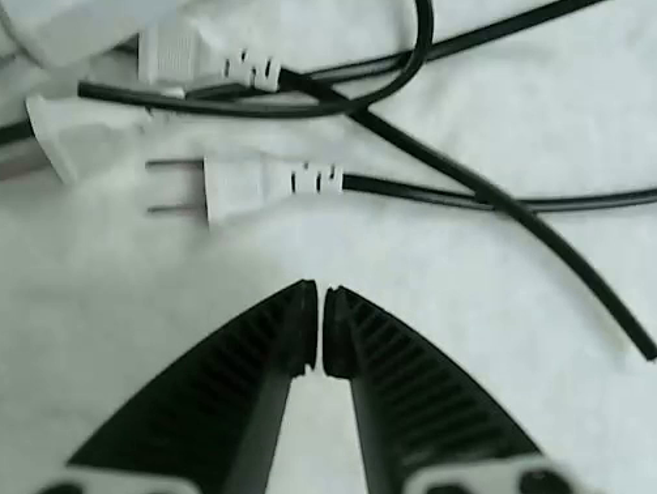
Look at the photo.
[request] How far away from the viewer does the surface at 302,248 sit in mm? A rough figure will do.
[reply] 163 millimetres
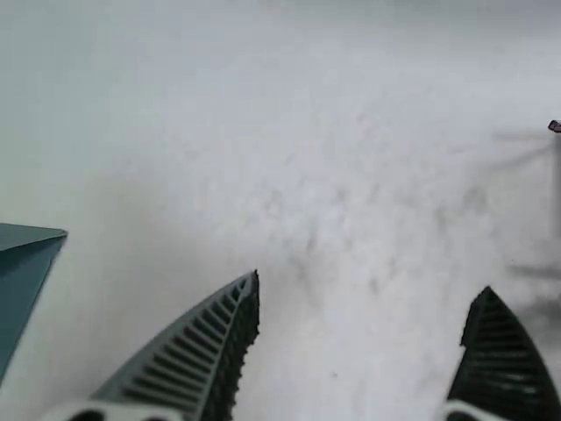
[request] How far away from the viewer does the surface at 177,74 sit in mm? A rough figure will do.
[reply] 243 millimetres
